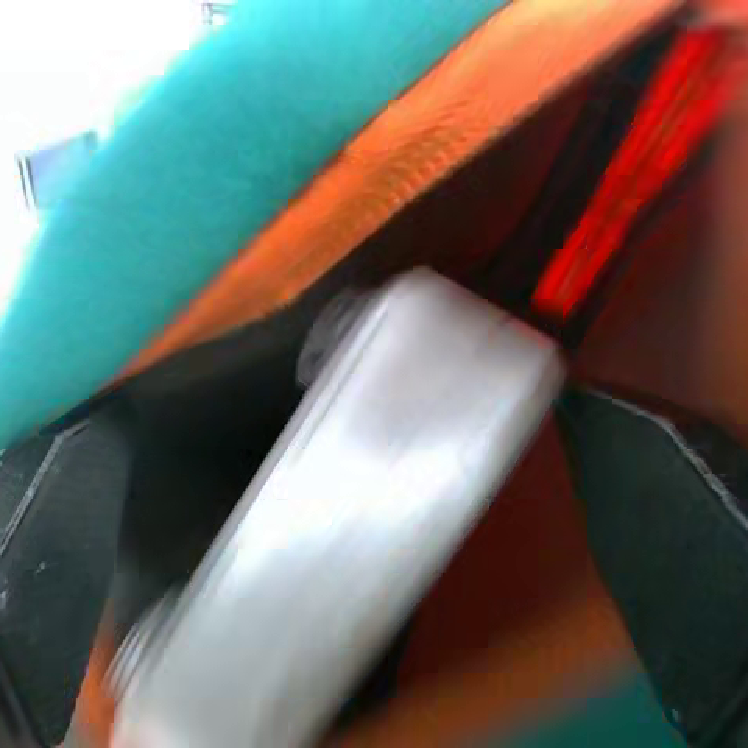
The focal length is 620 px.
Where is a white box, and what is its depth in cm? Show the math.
Position in the image: (381, 501)
Opposite edges: (248, 488), (417, 602)
Size in pixels = sqrt((417 - 248)**2 + (602 - 488)**2) = 204 px
Physical size ~ 2.9 cm
Distance from the camera = focal length * physical size / size in pixels = 620 * 2.9 / 204 = 8.8 cm
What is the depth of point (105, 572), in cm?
8.4
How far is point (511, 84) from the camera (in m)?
0.07
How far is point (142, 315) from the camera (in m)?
0.08
